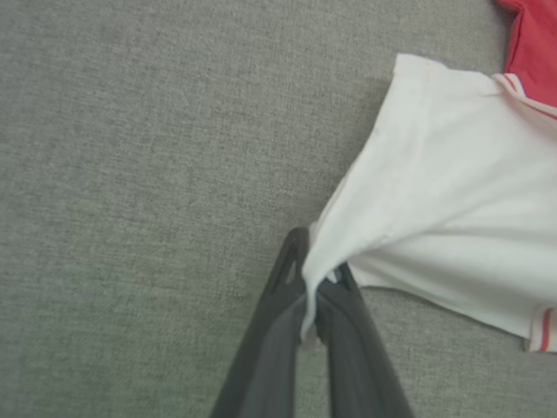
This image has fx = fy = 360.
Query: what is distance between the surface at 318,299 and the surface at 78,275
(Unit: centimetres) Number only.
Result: 7.6
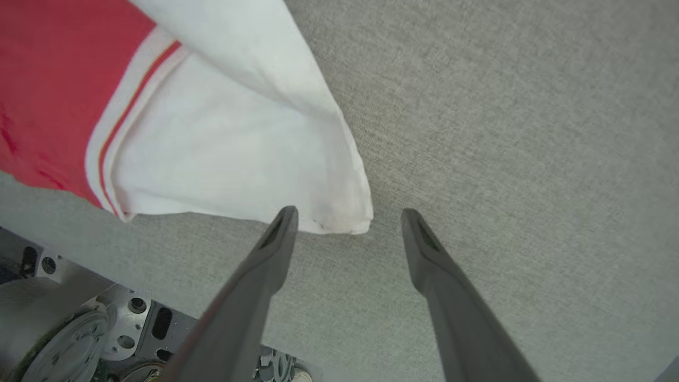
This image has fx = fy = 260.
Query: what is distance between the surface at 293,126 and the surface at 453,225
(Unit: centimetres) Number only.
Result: 9.7
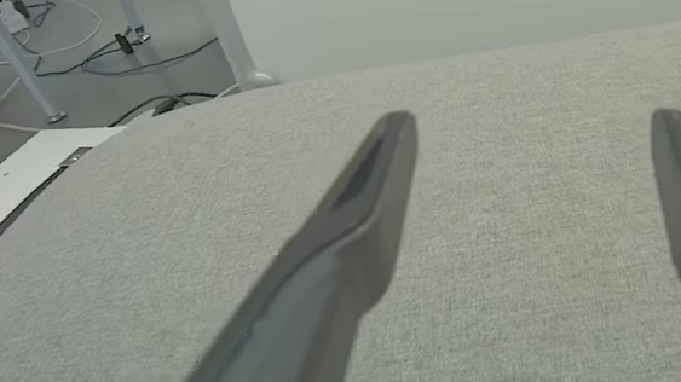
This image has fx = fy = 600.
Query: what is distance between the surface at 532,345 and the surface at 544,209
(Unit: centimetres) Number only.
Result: 7.1
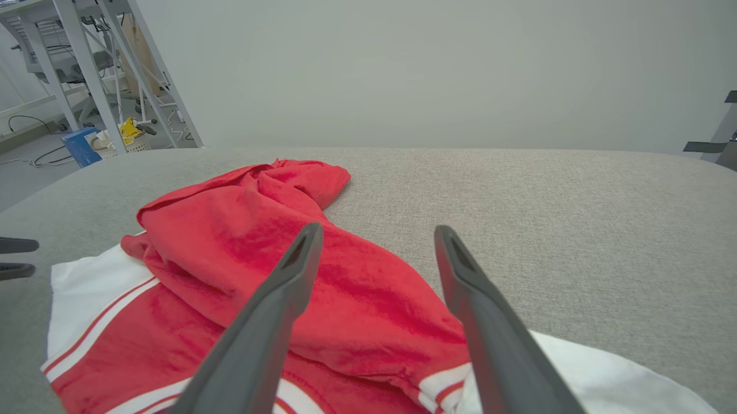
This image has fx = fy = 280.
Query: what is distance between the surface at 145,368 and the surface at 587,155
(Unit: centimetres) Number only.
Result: 49.9
